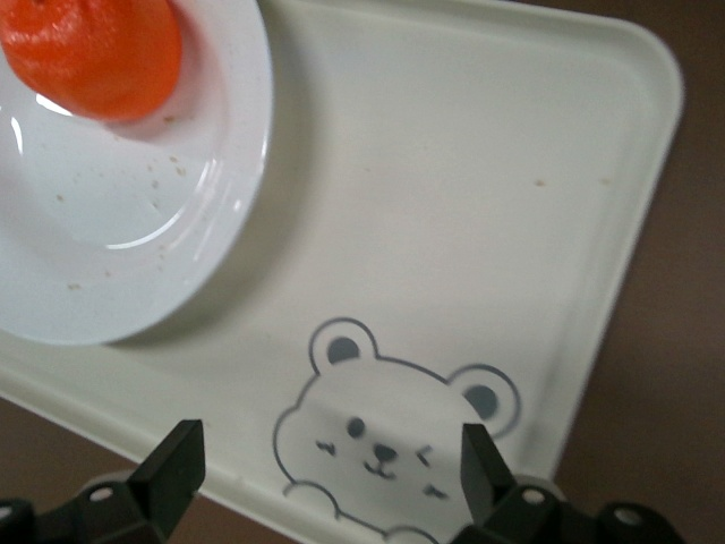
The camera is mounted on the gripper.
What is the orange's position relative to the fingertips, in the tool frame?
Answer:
102 mm to the left, 149 mm up and 42 mm forward
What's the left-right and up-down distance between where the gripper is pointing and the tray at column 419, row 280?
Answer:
37 mm to the right and 51 mm up
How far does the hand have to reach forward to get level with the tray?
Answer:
50 mm
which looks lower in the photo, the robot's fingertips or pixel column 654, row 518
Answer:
pixel column 654, row 518
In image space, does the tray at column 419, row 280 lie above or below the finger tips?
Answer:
above
